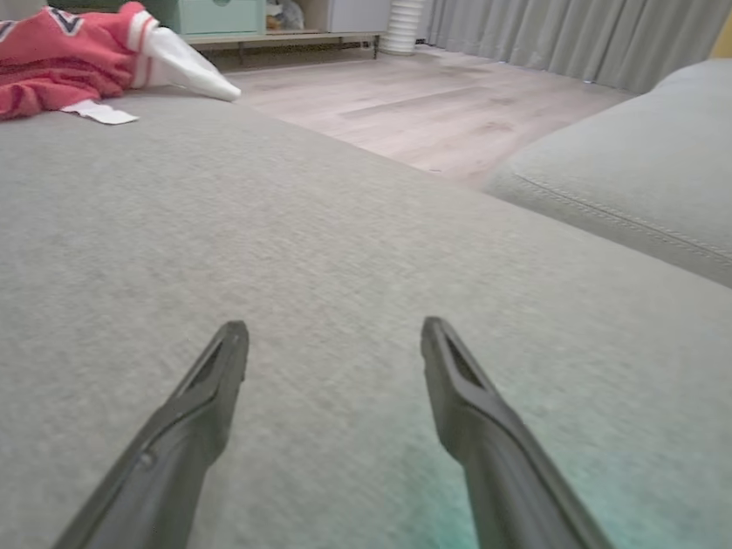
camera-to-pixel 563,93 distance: 266.5 centimeters
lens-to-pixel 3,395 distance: 10.3 centimeters
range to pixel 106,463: 9.2 centimeters
